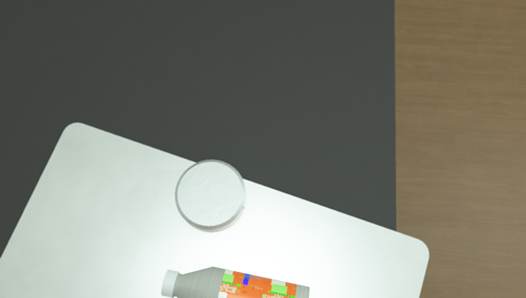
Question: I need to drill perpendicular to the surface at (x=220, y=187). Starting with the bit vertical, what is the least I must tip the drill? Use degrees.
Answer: 0

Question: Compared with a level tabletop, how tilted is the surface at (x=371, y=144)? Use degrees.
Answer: 0

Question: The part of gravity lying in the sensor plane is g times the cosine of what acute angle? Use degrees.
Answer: 73

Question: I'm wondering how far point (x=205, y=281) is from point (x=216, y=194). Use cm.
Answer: 10

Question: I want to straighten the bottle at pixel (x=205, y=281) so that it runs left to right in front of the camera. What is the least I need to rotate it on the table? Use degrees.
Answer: 12

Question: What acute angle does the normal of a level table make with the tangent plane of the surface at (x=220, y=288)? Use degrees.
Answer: 79

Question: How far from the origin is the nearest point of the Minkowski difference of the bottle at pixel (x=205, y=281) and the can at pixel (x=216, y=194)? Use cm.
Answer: 4

